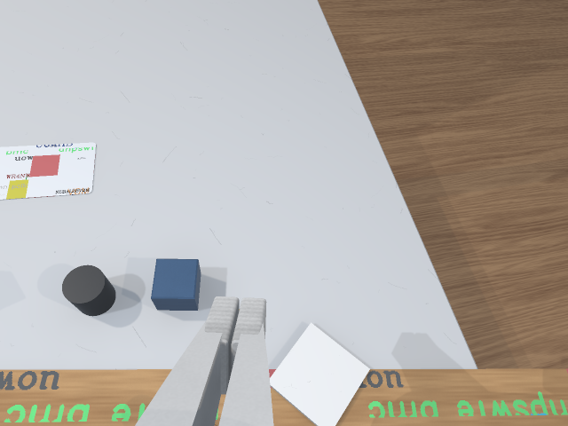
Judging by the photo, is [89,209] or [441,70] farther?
[441,70]

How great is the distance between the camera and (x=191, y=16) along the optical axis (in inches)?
18.18

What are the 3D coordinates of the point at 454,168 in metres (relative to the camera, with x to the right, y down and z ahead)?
(0.506, -0.133, 1.195)

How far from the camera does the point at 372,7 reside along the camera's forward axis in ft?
5.102

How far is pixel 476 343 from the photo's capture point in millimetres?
936

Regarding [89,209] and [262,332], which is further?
[89,209]

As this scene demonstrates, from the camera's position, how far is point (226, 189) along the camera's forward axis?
0.351m

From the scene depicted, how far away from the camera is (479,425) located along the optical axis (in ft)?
0.906

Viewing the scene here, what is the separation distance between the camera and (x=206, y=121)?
0.387m

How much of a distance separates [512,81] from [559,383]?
1.410 m

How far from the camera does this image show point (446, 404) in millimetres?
281

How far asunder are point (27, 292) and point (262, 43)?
336mm

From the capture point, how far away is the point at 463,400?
283 mm

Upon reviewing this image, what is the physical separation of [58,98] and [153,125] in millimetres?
94

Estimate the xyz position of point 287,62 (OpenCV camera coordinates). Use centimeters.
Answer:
(0.3, -16.4, 44.0)

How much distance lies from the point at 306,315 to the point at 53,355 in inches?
6.91
